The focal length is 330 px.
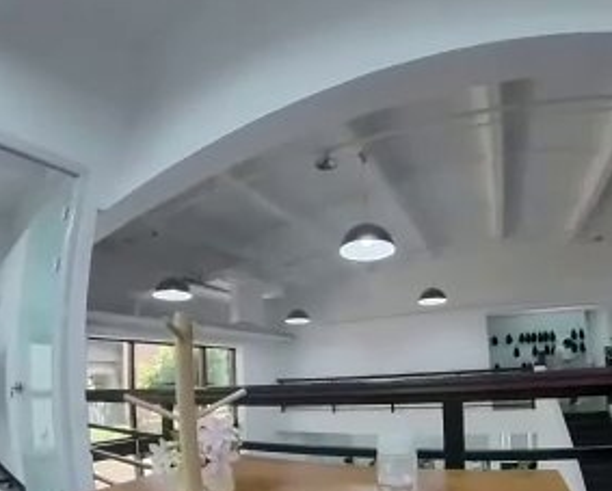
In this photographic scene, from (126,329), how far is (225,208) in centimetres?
238.0

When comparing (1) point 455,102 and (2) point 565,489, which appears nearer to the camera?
(2) point 565,489

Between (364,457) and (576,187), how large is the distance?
17.154ft

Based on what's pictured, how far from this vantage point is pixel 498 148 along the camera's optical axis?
11.798 ft

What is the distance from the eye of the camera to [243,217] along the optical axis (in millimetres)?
5136

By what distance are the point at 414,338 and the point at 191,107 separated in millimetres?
5855

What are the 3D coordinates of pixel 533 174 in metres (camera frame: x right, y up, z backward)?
(3.055, 1.192, -4.041)

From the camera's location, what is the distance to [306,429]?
6537 millimetres

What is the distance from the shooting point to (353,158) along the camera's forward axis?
158.23 inches

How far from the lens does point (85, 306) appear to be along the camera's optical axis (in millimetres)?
1863

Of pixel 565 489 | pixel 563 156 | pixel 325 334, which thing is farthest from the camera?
pixel 325 334

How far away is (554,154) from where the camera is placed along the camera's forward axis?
360.1cm

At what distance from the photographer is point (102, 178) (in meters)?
2.183

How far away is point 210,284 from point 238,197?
1.362 m

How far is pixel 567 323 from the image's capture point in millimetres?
5469

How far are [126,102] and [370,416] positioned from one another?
20.526 ft

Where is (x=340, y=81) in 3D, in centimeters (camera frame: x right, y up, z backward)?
(11.8, 66.8, -134.5)

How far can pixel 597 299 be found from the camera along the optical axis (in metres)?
4.735

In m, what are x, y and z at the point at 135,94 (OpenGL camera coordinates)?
(-1.319, 1.213, -2.540)

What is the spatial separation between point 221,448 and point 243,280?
15.319 ft

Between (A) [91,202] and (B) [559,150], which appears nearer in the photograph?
(A) [91,202]

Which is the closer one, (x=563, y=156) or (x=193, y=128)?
(x=193, y=128)

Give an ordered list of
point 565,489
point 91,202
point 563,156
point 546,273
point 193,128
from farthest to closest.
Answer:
1. point 546,273
2. point 563,156
3. point 91,202
4. point 193,128
5. point 565,489
